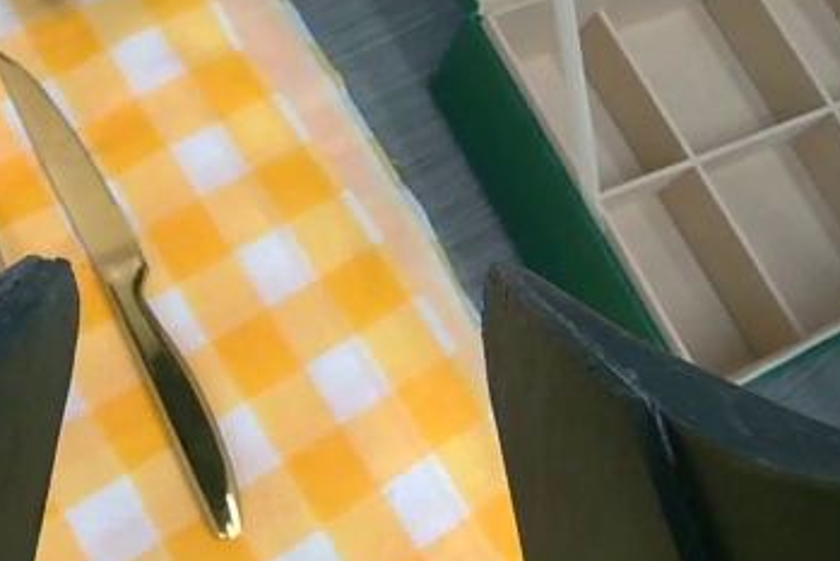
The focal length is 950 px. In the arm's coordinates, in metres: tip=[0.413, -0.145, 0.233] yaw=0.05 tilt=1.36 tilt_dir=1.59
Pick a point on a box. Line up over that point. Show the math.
Box: pixel (737, 116)
Spot straight below the gripper: (205, 496)
Offset right in the picture ≈ 0.242 m
Offset up in the picture ≈ 0.172 m
Picture right, in the arm's axes = (cos(yaw), sin(yaw)) = (cos(0.05), sin(0.05)) = (0.999, 0.050)
Picture up, in the arm's axes = (-sin(yaw), cos(yaw)) = (-0.050, 0.999)
Move = offset right × picture right + offset up × picture up = 0.242 × (0.999, 0.050) + 0.172 × (-0.050, 0.999) = (0.233, 0.184) m
Goal = tip + move = (0.413, -0.145) + (0.233, 0.184) = (0.646, 0.039) m
Distance to move = √(0.233² + 0.184²) = 0.297 m
Lined up before moving (within 0.02 m)? 0.297 ≥ 0.02, so no
